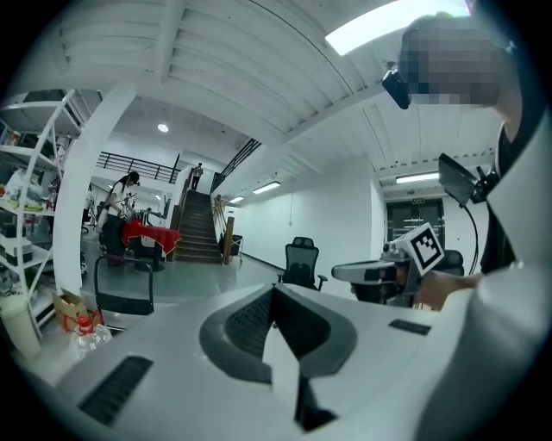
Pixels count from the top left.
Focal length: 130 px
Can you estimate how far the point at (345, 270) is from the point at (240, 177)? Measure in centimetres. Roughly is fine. 371 cm.
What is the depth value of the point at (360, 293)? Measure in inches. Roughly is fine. 8 in.
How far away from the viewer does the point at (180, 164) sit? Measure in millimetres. 6832 mm.
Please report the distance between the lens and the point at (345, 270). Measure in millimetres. 205 mm.
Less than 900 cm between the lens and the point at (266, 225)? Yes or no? Yes.
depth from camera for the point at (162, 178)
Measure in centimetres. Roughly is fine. 544 cm.
